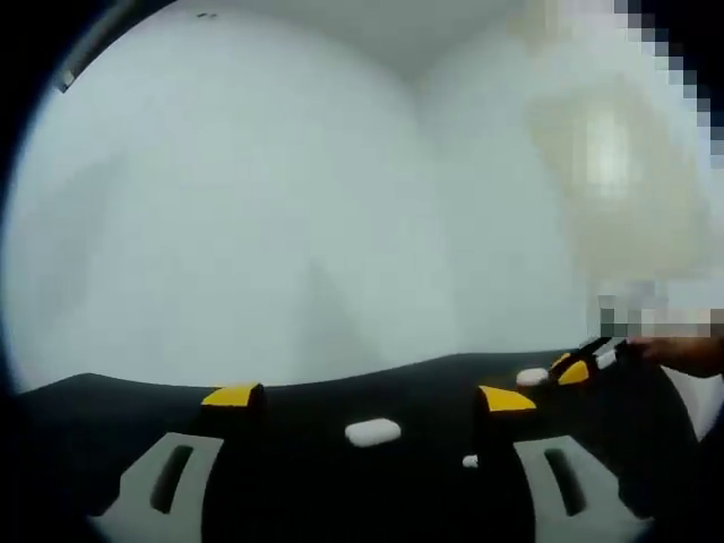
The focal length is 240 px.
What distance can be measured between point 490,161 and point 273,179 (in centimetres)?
78.6

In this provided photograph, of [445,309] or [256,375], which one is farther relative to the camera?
[445,309]

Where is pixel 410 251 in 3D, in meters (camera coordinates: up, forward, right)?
(0.094, 0.813, 0.136)

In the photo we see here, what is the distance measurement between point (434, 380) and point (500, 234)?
0.577m

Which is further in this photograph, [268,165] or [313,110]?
[313,110]

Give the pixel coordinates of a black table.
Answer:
(136, 396)

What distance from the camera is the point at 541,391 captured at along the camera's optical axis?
260 mm

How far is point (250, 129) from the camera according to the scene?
0.522 metres

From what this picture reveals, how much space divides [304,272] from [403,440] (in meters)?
0.457

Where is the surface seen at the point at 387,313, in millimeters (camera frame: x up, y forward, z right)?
(-105, 720, 51)

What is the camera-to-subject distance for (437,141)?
0.962m

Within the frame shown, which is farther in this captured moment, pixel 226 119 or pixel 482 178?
pixel 482 178

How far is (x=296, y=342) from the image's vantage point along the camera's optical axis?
0.543 m

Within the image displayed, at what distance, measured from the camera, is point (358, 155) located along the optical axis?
2.412ft

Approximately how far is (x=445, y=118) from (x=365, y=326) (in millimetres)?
1002

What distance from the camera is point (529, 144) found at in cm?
63.0

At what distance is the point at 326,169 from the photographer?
2.153ft

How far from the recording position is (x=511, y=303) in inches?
28.76
